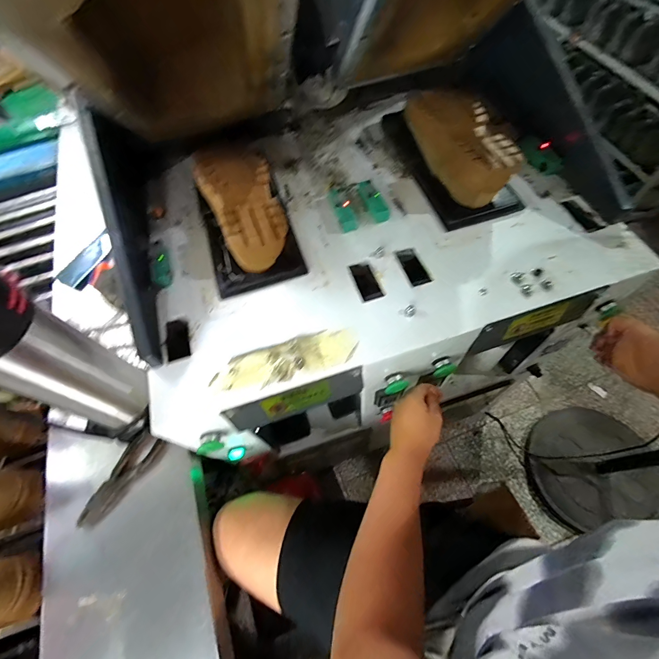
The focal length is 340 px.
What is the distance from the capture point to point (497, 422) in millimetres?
1315

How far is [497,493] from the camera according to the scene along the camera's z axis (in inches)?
25.23

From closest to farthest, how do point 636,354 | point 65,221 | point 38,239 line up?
point 636,354 → point 65,221 → point 38,239

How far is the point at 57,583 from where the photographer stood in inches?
19.98

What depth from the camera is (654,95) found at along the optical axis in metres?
1.369

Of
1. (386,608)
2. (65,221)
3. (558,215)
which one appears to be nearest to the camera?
(386,608)

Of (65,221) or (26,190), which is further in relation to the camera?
(26,190)

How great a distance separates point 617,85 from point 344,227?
1.822 metres

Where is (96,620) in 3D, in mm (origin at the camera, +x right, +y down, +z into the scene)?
(-337, 421, 496)

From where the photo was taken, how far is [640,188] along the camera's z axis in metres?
1.543

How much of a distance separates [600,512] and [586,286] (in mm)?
1008

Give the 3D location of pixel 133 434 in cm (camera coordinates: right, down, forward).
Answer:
(-35.4, 19.0, 62.0)

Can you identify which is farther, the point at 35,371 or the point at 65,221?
the point at 65,221

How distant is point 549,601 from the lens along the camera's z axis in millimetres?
269

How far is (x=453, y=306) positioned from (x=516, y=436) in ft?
3.356

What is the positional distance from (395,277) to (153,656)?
0.642 meters

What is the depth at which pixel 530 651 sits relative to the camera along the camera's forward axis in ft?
0.711

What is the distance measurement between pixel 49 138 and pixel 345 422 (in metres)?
1.391

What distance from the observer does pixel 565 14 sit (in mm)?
1553

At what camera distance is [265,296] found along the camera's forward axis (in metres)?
0.544

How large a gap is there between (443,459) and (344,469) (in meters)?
0.368

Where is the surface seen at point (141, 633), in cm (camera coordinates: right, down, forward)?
(-26.6, 43.1, 48.7)

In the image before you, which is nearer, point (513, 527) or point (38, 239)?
point (513, 527)
